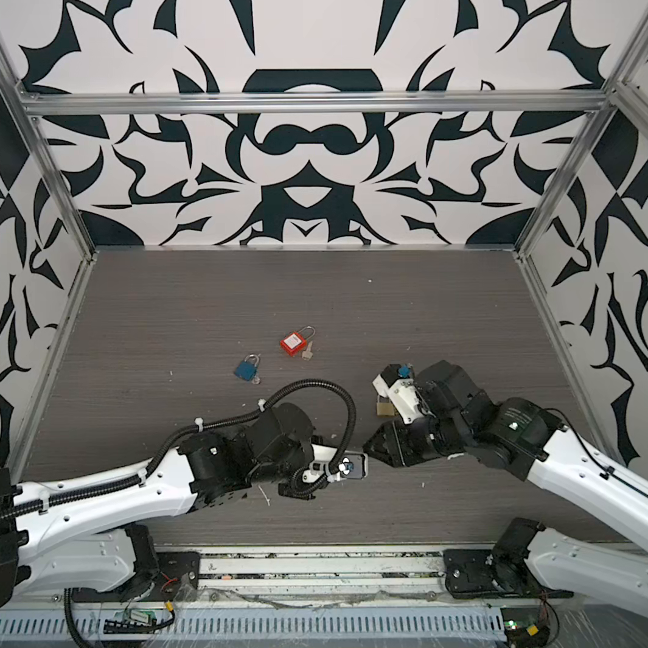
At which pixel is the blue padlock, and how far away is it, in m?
(246, 369), 0.998 m
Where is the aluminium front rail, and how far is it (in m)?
(226, 575), 0.763 m
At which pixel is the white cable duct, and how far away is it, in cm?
(478, 622), 72.1 cm
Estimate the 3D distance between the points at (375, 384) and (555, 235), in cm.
75.4
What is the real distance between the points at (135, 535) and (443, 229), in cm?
102.6
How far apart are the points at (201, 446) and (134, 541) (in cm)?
21.9
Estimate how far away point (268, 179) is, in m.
1.124
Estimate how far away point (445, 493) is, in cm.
84.5
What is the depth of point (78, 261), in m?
1.273
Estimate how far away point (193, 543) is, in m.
0.790
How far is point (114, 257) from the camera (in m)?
1.238
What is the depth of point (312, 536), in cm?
79.9
